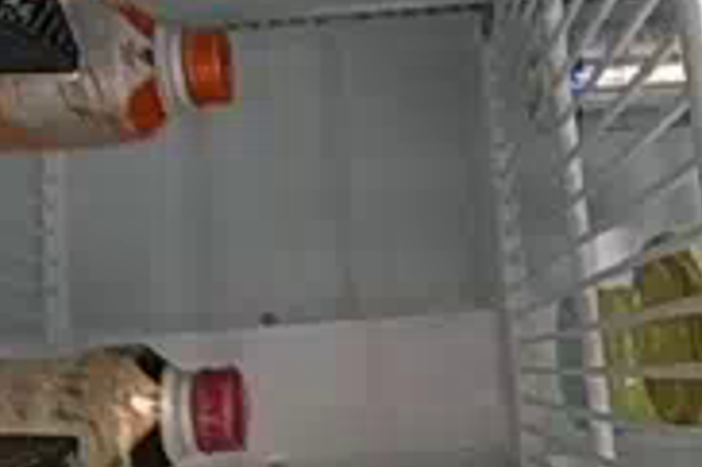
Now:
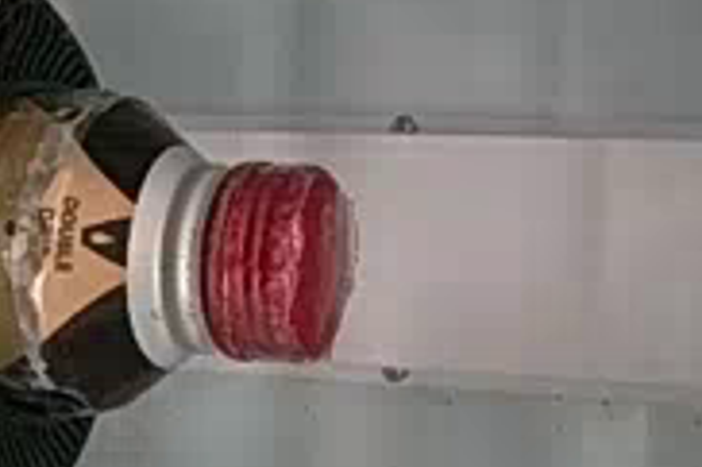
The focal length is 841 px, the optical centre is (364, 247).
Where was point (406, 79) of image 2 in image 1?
[266, 293]
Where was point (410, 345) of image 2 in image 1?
[283, 448]
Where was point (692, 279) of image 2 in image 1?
[434, 390]
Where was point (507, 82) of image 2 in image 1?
[323, 291]
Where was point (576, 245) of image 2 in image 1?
[370, 378]
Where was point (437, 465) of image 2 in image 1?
out of view
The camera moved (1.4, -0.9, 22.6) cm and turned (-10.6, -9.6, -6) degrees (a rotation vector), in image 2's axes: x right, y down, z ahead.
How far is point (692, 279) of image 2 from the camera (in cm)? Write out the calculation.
Same point in image 1: (434, 390)
Lens distortion: small
Corrected for the turn = (434, 390) rotated by (10.6, 9.6, 6) degrees = (570, 249)
Parallax in x = 570 - 692 = -122 px
Pixels from centre = 570 - 364 = 206 px
Depth = (focal length × move right - pixels from centre × move ahead) / parallax = (841 × 1.4 - 206 × 22.6) / (-122) = (1177.4 - 4655.6) / (-122) = -3478.2 / (-122) = 28.5 cm
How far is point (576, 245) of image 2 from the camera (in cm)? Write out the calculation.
Same point in image 1: (370, 378)
Lens distortion: small
Corrected for the turn = (370, 378) rotated by (10.6, 9.6, 6) degrees = (506, 229)
Parallax in x = 506 - 576 = -70 px
Pixels from centre = 506 - 364 = 142 px
Depth = (focal length × move right - pixels from centre × move ahead) / parallax = (841 × 1.4 - 142 × 22.6) / (-70) = (1177.4 - 3209.2) / (-70) = -2031.8 / (-70) = 29.0 cm
